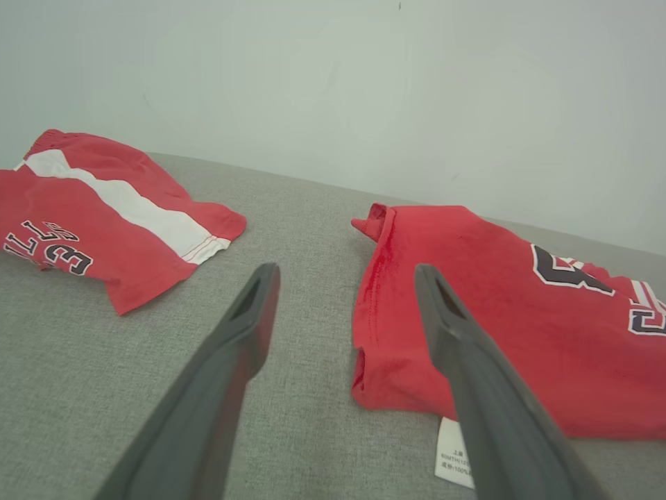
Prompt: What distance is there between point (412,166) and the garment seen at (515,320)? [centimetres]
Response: Close to 45.1 cm.

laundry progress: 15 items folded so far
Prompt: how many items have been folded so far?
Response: 15 items

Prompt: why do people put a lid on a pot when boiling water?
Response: a lid traps heat so the water boils faster.

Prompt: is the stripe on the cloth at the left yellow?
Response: no, the stripe on that cloth is white.

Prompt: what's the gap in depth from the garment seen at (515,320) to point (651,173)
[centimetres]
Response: By about 38.9 cm.

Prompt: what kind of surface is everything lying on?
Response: a flat grey fabric-like surface

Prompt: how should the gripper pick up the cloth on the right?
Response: pinch a raised fold and lift gently

